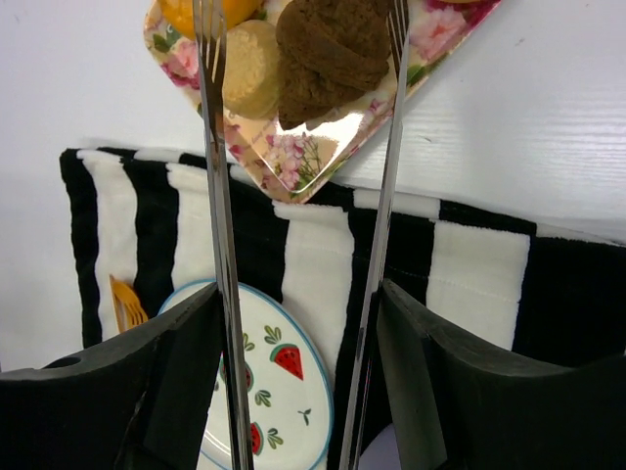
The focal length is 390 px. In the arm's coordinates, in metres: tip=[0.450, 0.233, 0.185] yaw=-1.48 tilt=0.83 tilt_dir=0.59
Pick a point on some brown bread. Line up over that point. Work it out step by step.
Brown bread: at (333, 49)
Going straight down, the gripper lands at: (397, 235)
Offset right in the image: about -0.025 m
Offset up in the image: about 0.112 m
Image right, in the arm's axes = (cos(yaw), sin(yaw)) = (cos(-1.48), sin(-1.48)) = (0.091, -0.996)
Image up, in the arm's axes = (-sin(yaw), cos(yaw)) = (0.996, 0.091)
Move = offset right * image right + offset up * image up = -0.025 * (0.091, -0.996) + 0.112 * (0.996, 0.091) = (0.109, 0.035) m
Target = tip + move = (0.450, 0.233) + (0.109, 0.035) = (0.559, 0.268) m
Distance to move = sqrt(0.109^2 + 0.035^2) = 0.114 m
Lined up before the move (within 0.02 m)? 0.114 >= 0.02, so no
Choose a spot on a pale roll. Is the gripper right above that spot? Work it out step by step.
Pale roll: at (252, 70)
Going straight down, the gripper lands at: (397, 235)
Offset right in the image: about -0.087 m
Offset up in the image: about 0.110 m
Image right, in the arm's axes = (cos(yaw), sin(yaw)) = (cos(-1.48), sin(-1.48)) = (0.091, -0.996)
Image up, in the arm's axes = (-sin(yaw), cos(yaw)) = (0.996, 0.091)
Move = offset right * image right + offset up * image up = -0.087 * (0.091, -0.996) + 0.110 * (0.996, 0.091) = (0.102, 0.097) m
Target = tip + move = (0.450, 0.233) + (0.102, 0.097) = (0.552, 0.330) m
Distance to move = sqrt(0.102^2 + 0.097^2) = 0.141 m
Lined up (within 0.02 m)? 0.141 >= 0.02, so no
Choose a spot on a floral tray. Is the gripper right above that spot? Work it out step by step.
Floral tray: at (293, 157)
Going straight down, the gripper lands at: (397, 235)
Offset right in the image: about -0.082 m
Offset up in the image: about 0.056 m
Image right, in the arm's axes = (cos(yaw), sin(yaw)) = (cos(-1.48), sin(-1.48)) = (0.091, -0.996)
Image up, in the arm's axes = (-sin(yaw), cos(yaw)) = (0.996, 0.091)
Move = offset right * image right + offset up * image up = -0.082 * (0.091, -0.996) + 0.056 * (0.996, 0.091) = (0.048, 0.087) m
Target = tip + move = (0.450, 0.233) + (0.048, 0.087) = (0.498, 0.320) m
Distance to move = sqrt(0.048^2 + 0.087^2) = 0.099 m
Lined up (within 0.02 m)? 0.099 >= 0.02, so no
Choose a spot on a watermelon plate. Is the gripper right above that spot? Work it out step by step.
Watermelon plate: at (264, 382)
Going straight down, the gripper lands at: (397, 235)
Offset right in the image: about -0.123 m
Offset up in the image: about -0.145 m
Image right, in the arm's axes = (cos(yaw), sin(yaw)) = (cos(-1.48), sin(-1.48)) = (0.091, -0.996)
Image up, in the arm's axes = (-sin(yaw), cos(yaw)) = (0.996, 0.091)
Move = offset right * image right + offset up * image up = -0.123 * (0.091, -0.996) + (-0.145) * (0.996, 0.091) = (-0.156, 0.109) m
Target = tip + move = (0.450, 0.233) + (-0.156, 0.109) = (0.294, 0.342) m
Distance to move = sqrt((-0.156)^2 + 0.109^2) = 0.190 m
Lined up (within 0.02 m)? 0.190 >= 0.02, so no
